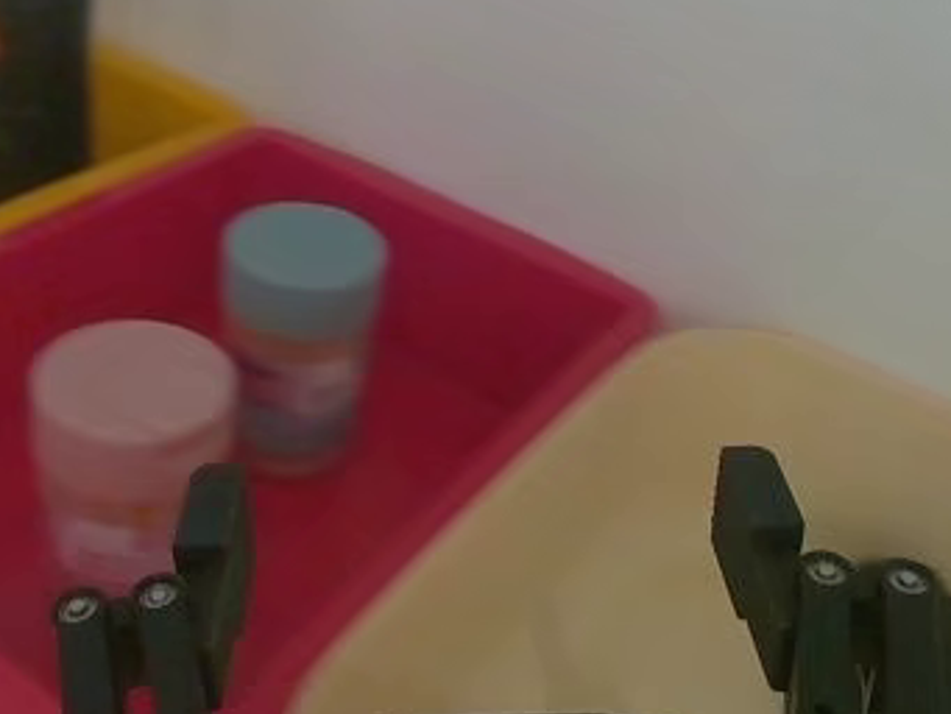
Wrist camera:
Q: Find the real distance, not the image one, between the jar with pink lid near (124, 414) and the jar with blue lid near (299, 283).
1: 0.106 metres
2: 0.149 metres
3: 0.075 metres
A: 3
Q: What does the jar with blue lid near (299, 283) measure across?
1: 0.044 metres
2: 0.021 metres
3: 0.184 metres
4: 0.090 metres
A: 1
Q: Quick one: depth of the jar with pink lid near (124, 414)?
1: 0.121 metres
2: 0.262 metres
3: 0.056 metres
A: 2
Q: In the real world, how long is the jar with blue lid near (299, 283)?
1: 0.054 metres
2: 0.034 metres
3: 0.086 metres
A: 3
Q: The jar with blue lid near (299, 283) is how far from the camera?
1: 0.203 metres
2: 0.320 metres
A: 2
